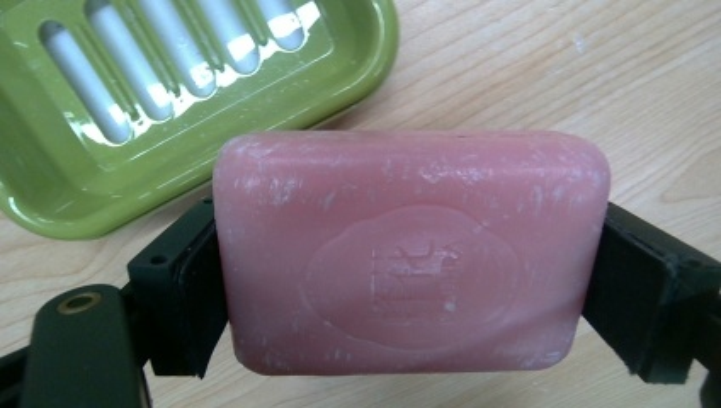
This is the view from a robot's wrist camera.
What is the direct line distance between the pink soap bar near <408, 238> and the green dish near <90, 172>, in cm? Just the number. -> 12.2
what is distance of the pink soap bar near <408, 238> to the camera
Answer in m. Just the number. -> 0.067
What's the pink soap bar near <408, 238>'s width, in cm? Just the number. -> 4.8
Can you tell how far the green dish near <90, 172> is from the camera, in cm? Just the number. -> 12.9
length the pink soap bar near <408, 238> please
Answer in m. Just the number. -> 0.071
